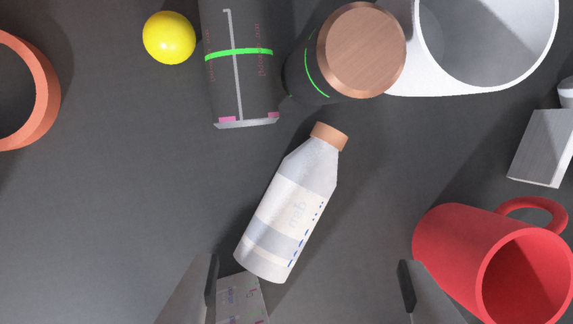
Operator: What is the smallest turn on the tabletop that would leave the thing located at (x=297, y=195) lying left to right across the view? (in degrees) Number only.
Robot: 62
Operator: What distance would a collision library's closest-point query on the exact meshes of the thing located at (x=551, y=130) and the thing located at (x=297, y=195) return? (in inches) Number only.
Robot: 7
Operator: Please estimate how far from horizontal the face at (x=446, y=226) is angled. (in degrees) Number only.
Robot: 88
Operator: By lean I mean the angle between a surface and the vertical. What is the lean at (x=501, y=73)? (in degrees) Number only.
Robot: 0
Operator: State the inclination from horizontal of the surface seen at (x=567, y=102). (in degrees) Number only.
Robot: 79
